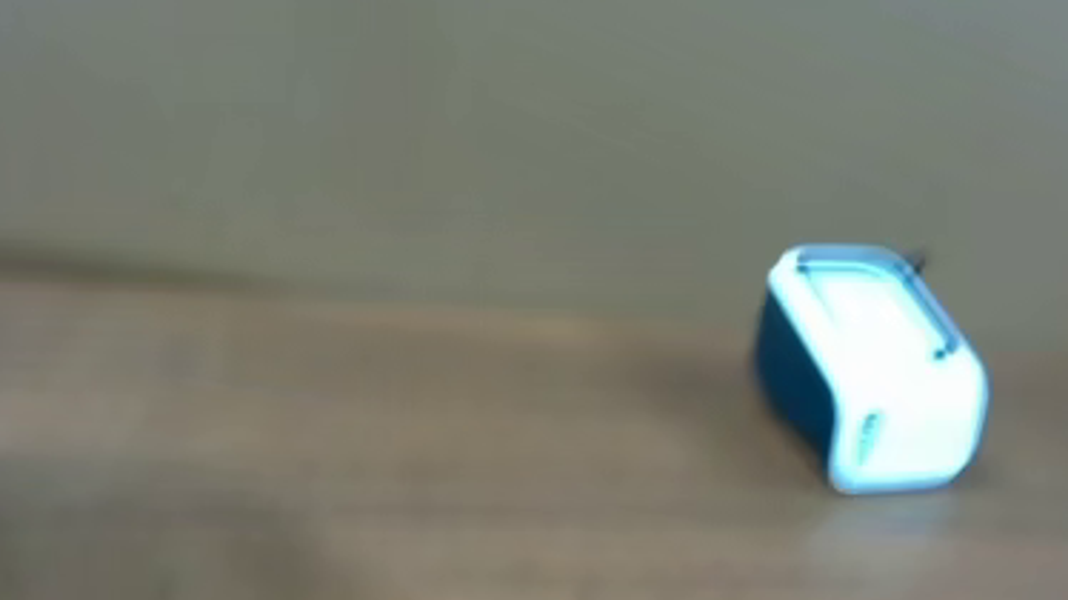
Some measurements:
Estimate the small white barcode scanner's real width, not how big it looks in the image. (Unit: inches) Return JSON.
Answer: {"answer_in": 4.2}
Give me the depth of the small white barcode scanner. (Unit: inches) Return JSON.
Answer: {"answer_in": 18.7}
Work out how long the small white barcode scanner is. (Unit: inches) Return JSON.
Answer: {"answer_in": 5.9}
